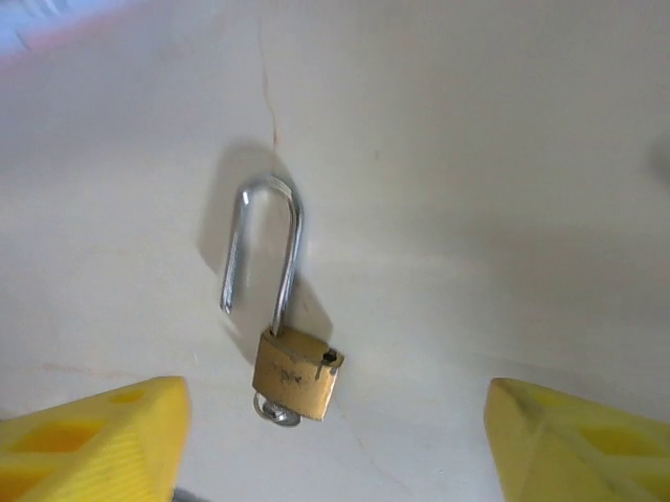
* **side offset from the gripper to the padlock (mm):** left 14
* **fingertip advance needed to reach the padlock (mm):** 40
